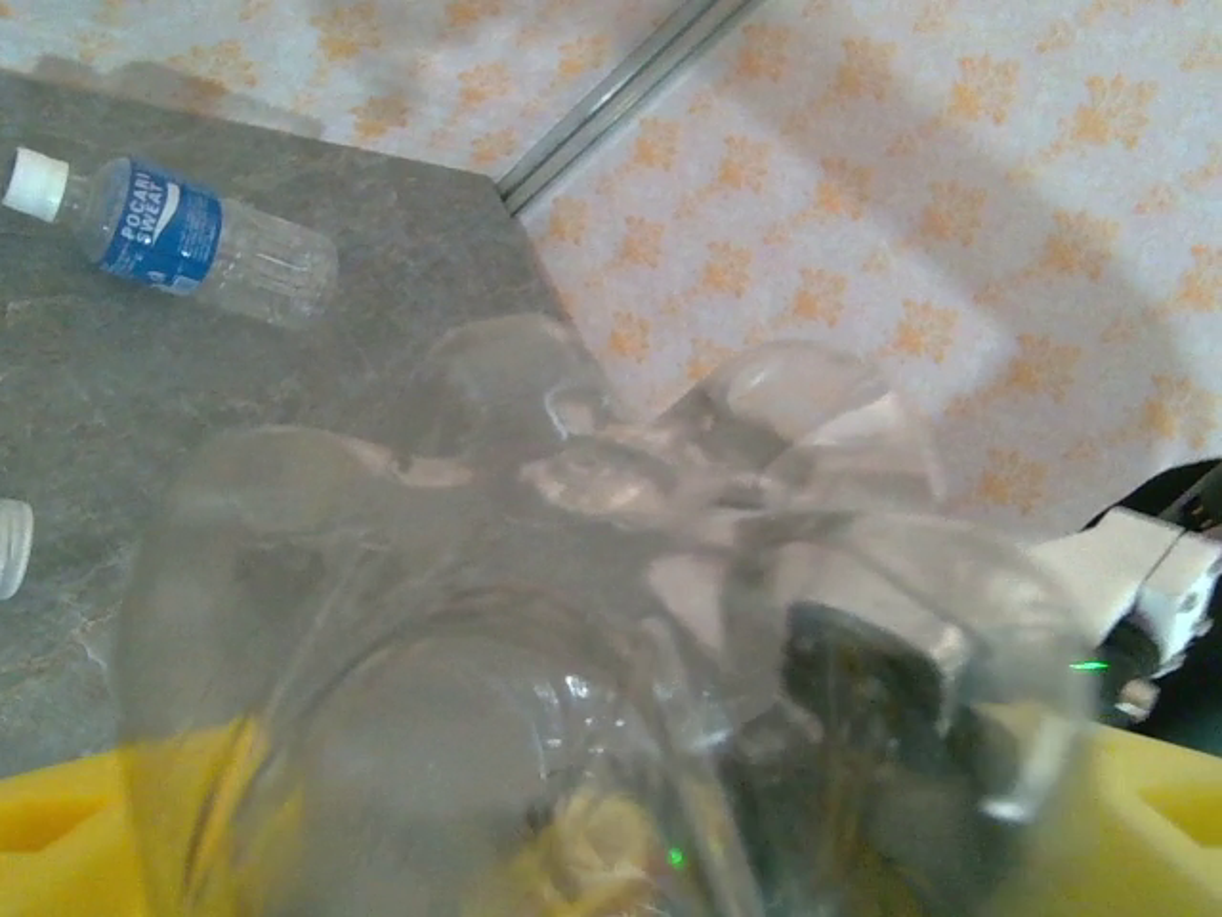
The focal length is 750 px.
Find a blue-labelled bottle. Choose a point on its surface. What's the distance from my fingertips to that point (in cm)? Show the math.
Where the fingertips would meet: pixel (611, 738), depth ≈ 9.4 cm
Blue-labelled bottle: pixel (149, 228), depth ≈ 38.3 cm
Forward = object depth − fingertip depth = 38.3 − 9.4 = 28.9 cm
Right of the fingertips ≈ -23.4 cm
Down from the fingertips ≈ -15.4 cm
Straight-line distance = √(forward² + right² + down²) = √(28.9² + (-23.4)² + (-15.4)²) = 40.2 cm
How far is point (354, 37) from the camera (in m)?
0.528
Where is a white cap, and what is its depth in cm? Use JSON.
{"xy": [41, 176], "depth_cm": 36.2}
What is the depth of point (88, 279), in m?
0.405
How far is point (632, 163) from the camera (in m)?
0.744
